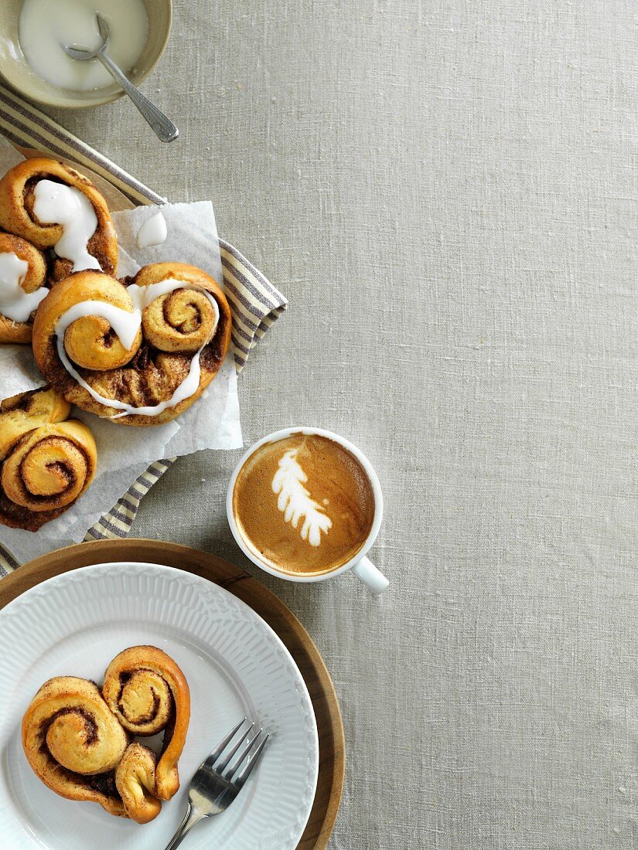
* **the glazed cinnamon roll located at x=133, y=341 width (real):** 0.134m.
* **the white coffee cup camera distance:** 0.778m.
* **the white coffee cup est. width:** 0.102m.
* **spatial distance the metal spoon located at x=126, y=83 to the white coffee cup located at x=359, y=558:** 0.357m.
